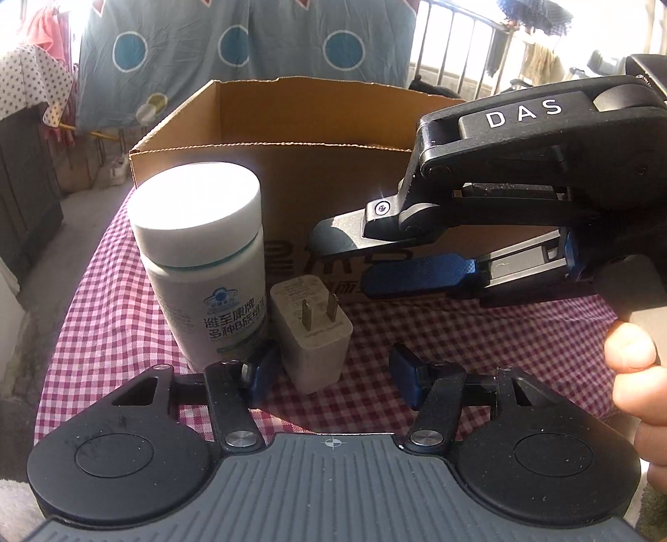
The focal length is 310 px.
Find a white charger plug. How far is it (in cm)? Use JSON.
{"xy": [313, 334], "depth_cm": 12.7}
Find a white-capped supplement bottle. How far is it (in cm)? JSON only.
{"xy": [204, 267], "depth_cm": 9.8}
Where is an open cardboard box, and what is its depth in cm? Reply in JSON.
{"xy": [292, 175], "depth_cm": 12.9}
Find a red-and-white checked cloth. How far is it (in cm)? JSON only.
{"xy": [104, 313], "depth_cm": 16.8}
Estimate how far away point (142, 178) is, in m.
0.114
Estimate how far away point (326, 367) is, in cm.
13.8
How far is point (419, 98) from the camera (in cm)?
29.4
